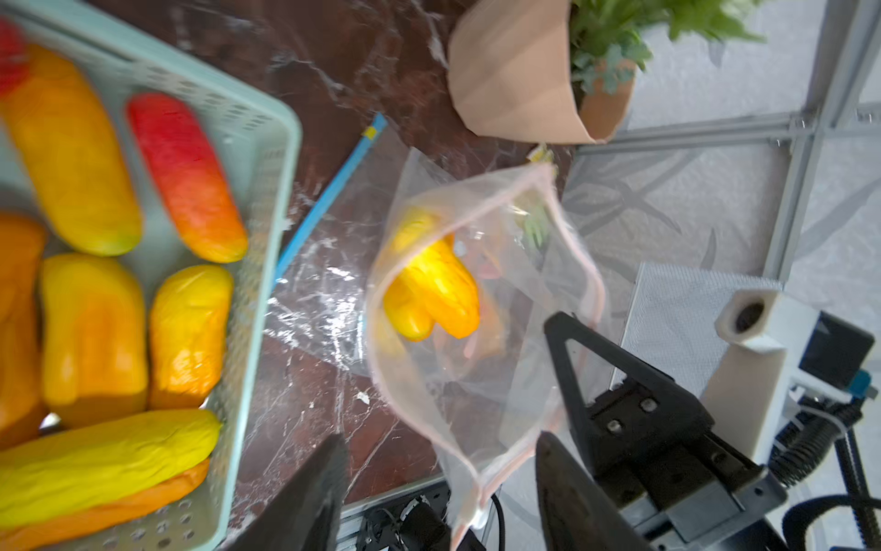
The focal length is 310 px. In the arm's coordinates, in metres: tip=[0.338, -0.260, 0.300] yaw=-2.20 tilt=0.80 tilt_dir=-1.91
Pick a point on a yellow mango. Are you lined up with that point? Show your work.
Yellow mango: at (191, 303)
Going straight down, the gripper lands at: (236, 279)
Gap right in the picture ≈ -0.035 m
Gap up in the picture ≈ -0.008 m
Picture right, in the arm's axes = (cos(yaw), sin(yaw)) = (cos(-2.20), sin(-2.20)) = (-0.589, -0.808)
Picture up, in the arm's axes = (-sin(yaw), cos(yaw)) = (0.808, -0.589)
Move = gap right × picture right + gap up × picture up = -0.035 × (-0.589, -0.808) + (-0.008) × (0.808, -0.589) = (0.014, 0.033) m
Goal = tip + move = (0.338, -0.260) + (0.014, 0.033) = (0.352, -0.227) m
Distance to move = √(0.014² + 0.033²) = 0.036 m
Lined up (within 0.02 m)? 0.036 ≥ 0.02, so no
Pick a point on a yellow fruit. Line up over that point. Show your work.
Yellow fruit: at (78, 469)
Going straight down, the gripper lands at: (236, 279)
Gap right in the picture ≈ -0.106 m
Gap up in the picture ≈ -0.083 m
Picture right, in the arm's axes = (cos(yaw), sin(yaw)) = (cos(-2.20), sin(-2.20)) = (-0.589, -0.808)
Picture up, in the arm's axes = (-sin(yaw), cos(yaw)) = (0.808, -0.589)
Move = gap right × picture right + gap up × picture up = -0.106 × (-0.589, -0.808) + (-0.083) × (0.808, -0.589) = (-0.005, 0.135) m
Goal = tip + move = (0.338, -0.260) + (-0.005, 0.135) = (0.333, -0.125) m
Distance to move = √((-0.005)² + 0.135²) = 0.135 m
Lined up before the move (within 0.02 m)? 0.135 ≥ 0.02, so no
